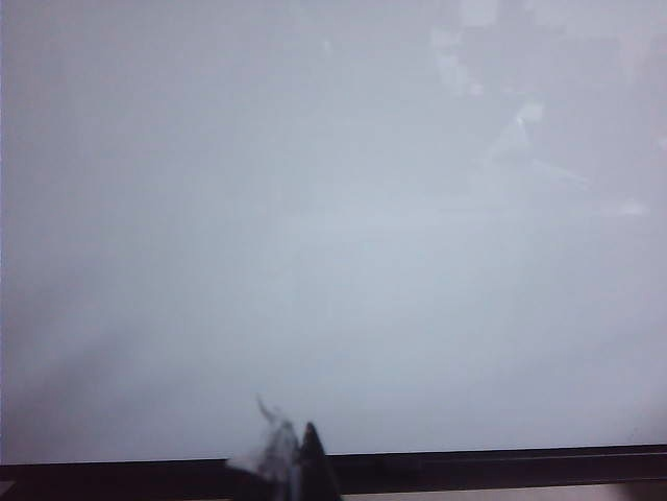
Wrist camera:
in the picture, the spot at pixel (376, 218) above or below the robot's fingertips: above
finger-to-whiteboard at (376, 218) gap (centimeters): 26.3
